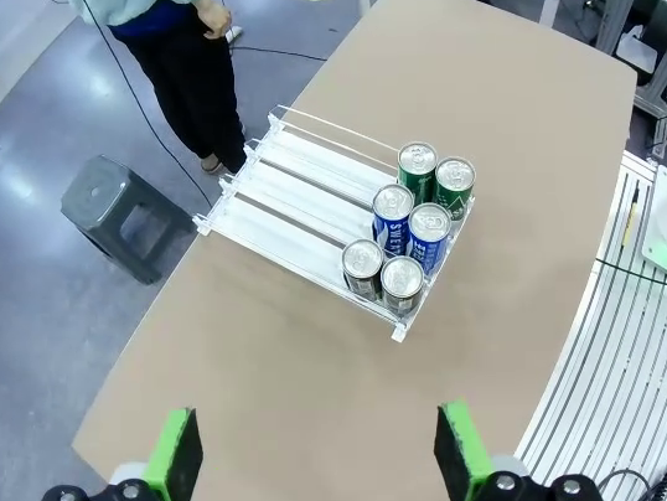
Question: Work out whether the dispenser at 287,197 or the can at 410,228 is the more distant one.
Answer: The farther one is the dispenser.

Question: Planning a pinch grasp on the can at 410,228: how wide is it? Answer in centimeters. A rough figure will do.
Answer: Somewhere near 4 cm.

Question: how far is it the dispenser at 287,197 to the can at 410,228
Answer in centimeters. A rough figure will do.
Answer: My estimate is 27 cm.

